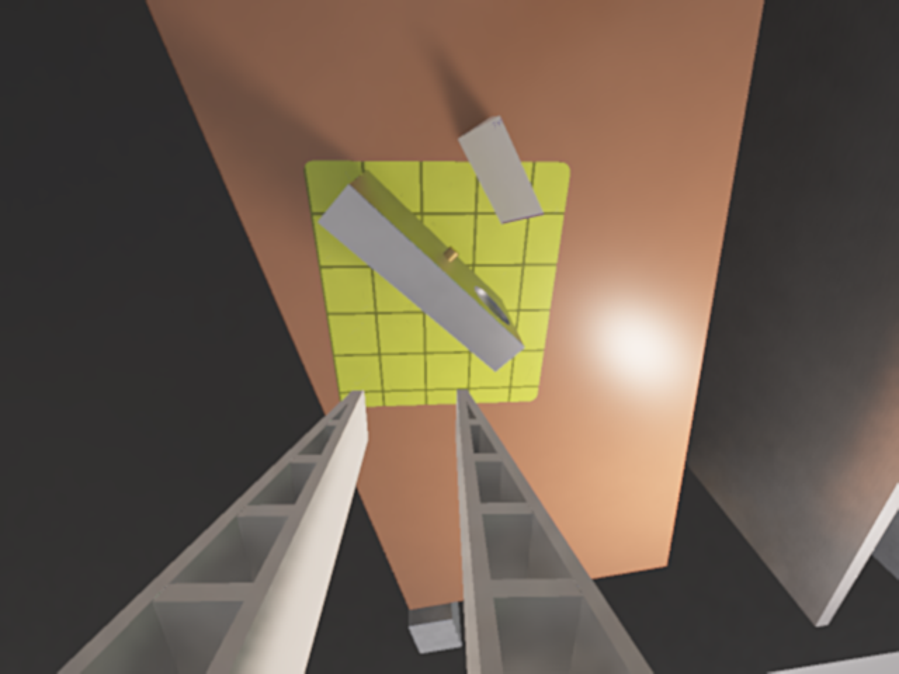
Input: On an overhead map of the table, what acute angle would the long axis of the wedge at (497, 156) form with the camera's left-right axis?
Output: Approximately 60°
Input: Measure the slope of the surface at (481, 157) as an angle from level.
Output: Approximately 52°
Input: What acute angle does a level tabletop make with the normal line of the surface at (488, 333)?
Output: Approximately 90°
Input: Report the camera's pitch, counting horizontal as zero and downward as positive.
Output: Approximately 61°
